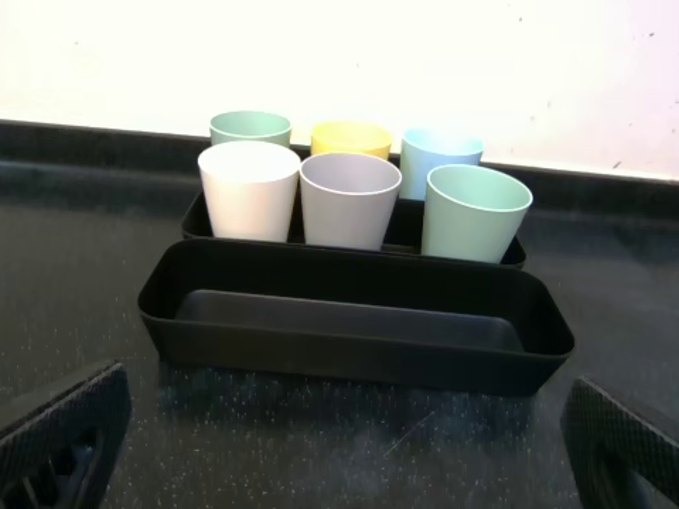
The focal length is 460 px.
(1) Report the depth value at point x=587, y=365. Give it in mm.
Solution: 316 millimetres
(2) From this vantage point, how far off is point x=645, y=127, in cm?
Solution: 46.6 centimetres
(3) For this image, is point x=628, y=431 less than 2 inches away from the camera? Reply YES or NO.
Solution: NO
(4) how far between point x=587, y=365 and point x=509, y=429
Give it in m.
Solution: 0.090 metres
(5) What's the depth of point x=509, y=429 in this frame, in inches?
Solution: 10.5 inches
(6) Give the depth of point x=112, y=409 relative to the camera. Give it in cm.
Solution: 9.2 centimetres
